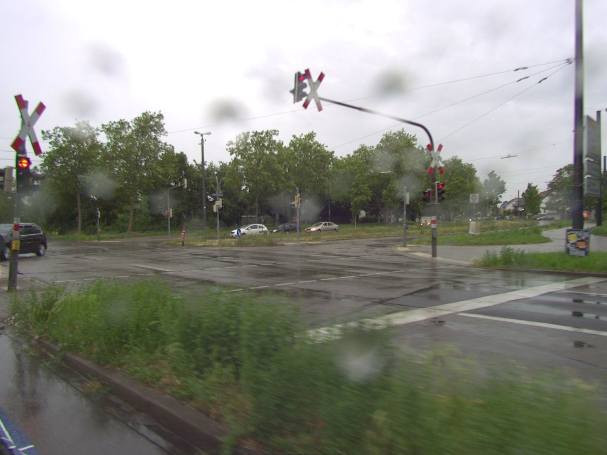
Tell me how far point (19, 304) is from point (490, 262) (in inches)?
523

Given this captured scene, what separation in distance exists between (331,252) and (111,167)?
126ft

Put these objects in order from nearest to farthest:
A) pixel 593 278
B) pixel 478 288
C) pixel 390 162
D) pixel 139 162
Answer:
pixel 593 278 → pixel 478 288 → pixel 139 162 → pixel 390 162

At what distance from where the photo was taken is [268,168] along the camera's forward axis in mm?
48726

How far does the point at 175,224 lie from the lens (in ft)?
168

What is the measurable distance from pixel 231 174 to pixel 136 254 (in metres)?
30.6

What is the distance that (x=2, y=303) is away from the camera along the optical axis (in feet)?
24.2

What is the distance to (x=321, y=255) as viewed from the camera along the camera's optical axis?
17.1 m

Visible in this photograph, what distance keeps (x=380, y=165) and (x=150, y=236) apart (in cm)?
3938

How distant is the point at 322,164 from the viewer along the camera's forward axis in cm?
5383

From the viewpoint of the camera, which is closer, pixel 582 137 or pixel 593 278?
pixel 593 278

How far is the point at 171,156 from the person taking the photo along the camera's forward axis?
151ft

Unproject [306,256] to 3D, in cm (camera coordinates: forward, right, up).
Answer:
(1600, 11, -120)

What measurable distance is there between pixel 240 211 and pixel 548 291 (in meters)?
50.5

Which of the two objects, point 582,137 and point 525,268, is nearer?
point 525,268

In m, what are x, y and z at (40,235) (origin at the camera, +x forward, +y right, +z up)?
(19.19, -13.52, -0.38)

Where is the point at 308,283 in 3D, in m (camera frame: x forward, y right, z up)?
(9.37, 0.12, -1.35)

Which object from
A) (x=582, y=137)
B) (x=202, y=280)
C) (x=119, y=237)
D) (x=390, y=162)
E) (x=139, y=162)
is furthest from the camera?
(x=390, y=162)

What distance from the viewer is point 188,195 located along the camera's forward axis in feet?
190

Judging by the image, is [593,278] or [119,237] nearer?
[593,278]

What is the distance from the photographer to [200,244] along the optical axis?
2627cm

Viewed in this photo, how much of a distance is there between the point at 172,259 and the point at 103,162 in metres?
32.1

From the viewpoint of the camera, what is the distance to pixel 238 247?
23121 millimetres
